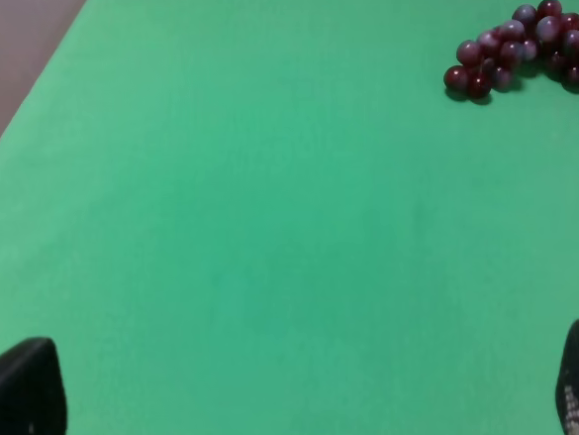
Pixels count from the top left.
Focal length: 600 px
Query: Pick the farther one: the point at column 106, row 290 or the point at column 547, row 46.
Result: the point at column 547, row 46
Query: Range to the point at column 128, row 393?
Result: 32.9 cm
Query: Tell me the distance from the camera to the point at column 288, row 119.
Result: 44.3 cm
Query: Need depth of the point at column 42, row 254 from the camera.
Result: 37.3 cm
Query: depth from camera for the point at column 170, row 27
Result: 48.7 cm
